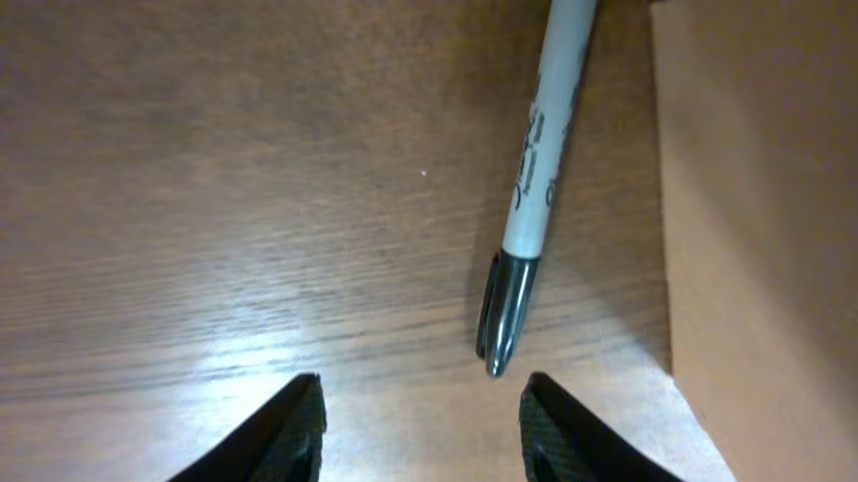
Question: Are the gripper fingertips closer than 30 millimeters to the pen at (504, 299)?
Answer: no

